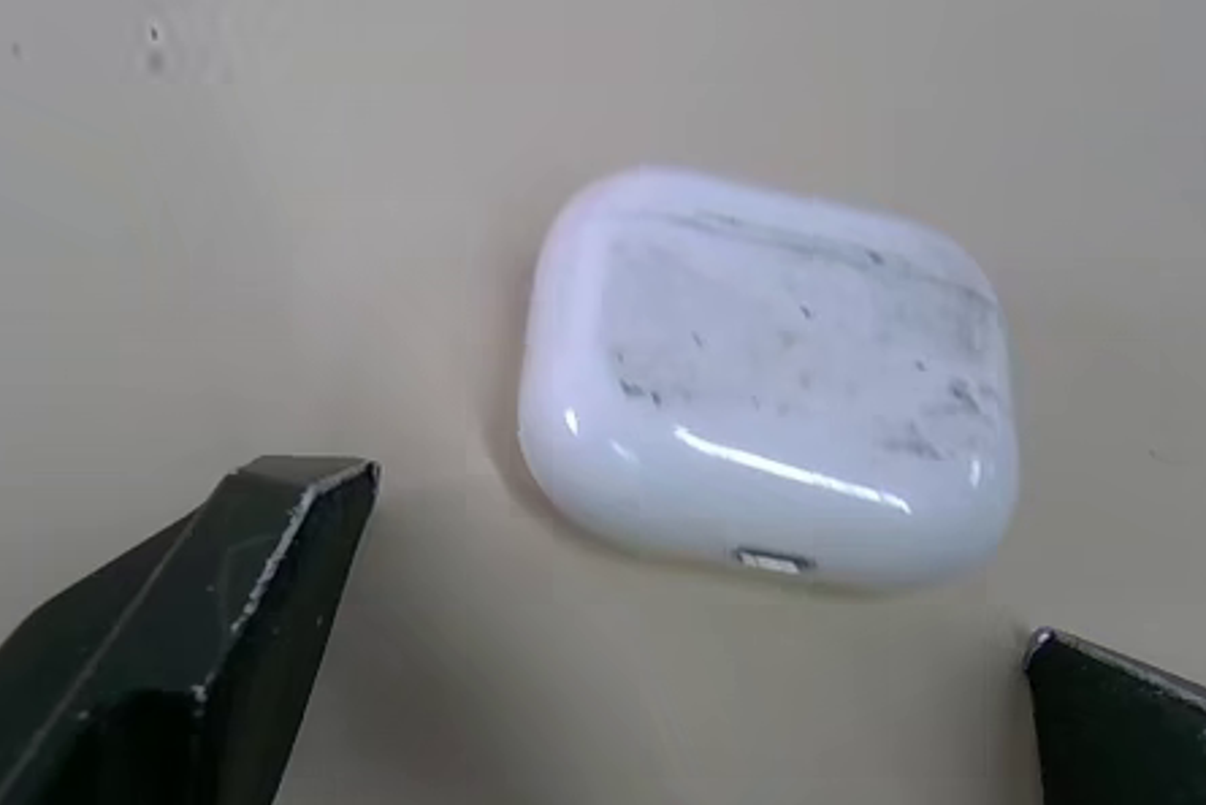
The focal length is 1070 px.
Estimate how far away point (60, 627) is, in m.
0.065
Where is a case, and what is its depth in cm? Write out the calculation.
Location: (768, 369)
Edges: (525, 340), (1015, 419)
Size in the image = √((1015 - 525)² + (419 - 340)²) = 496 px
Actual size ≈ 4.5 cm
Depth = focal length · actual size / size in the image = 1070 · 4.5 / 496 = 9.7 cm
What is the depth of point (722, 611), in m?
0.103
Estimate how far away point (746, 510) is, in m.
0.091
